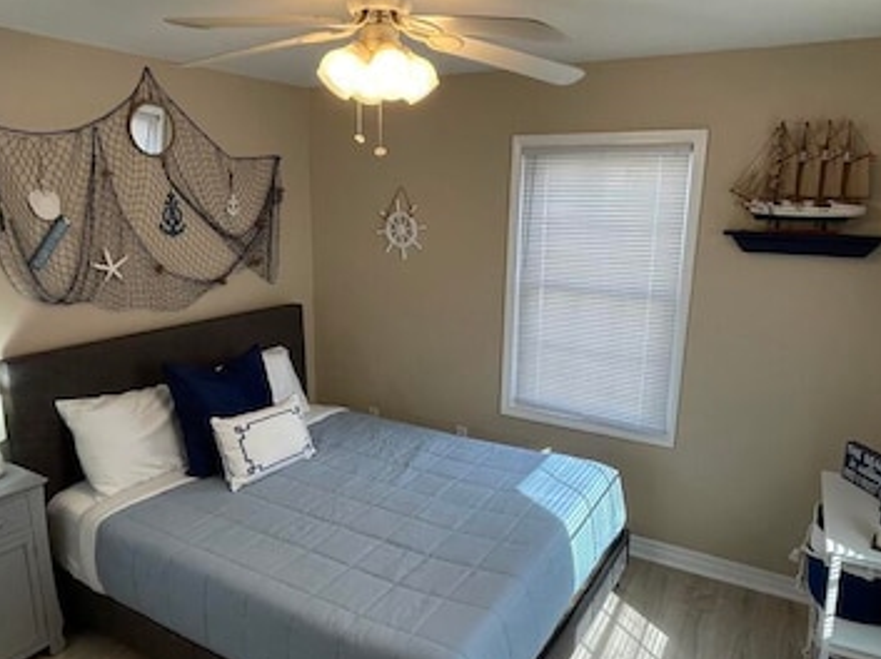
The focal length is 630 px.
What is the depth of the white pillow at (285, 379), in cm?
347.6
